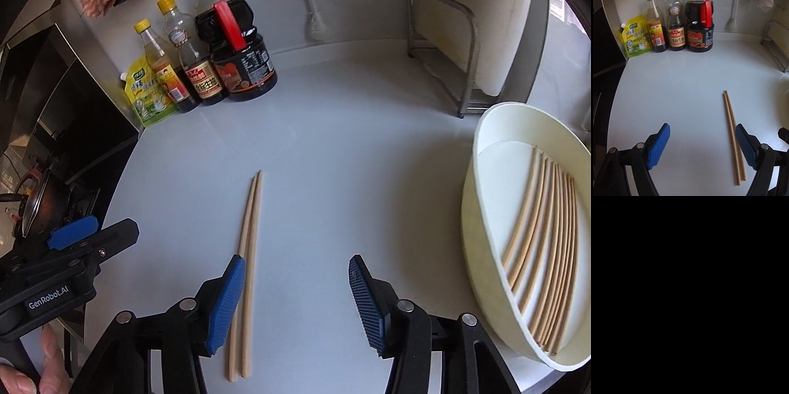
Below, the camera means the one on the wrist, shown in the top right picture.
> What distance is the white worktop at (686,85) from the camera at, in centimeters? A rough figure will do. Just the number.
30
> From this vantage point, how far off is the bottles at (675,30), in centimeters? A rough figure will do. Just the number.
31
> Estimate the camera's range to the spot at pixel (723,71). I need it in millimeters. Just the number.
316
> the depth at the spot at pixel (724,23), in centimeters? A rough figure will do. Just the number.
36
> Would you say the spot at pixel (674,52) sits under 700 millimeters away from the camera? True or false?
true
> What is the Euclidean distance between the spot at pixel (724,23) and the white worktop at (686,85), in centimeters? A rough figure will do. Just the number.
33
